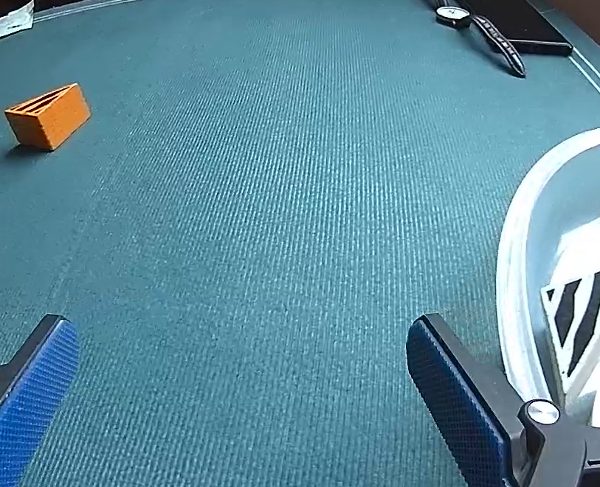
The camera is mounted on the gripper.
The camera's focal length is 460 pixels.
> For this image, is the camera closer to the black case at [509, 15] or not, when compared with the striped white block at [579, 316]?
nope
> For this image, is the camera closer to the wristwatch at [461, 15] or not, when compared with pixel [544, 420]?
nope
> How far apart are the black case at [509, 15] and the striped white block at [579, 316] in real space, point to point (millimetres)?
322 millimetres
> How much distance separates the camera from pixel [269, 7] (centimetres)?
39.6 centimetres
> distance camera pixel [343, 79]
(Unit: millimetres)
294 millimetres
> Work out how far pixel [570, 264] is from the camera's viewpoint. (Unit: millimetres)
179 millimetres
